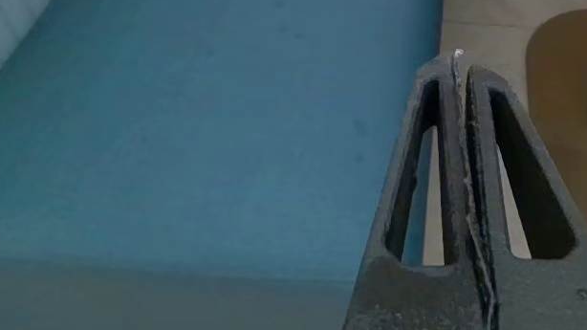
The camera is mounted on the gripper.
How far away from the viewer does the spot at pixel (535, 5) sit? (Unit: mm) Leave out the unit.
1421

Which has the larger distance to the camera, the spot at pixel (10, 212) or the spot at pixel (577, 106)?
spot at pixel (577, 106)

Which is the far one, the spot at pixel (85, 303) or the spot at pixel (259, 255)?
spot at pixel (85, 303)

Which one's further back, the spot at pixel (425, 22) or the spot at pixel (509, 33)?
spot at pixel (509, 33)

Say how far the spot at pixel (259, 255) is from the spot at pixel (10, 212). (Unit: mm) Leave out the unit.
240

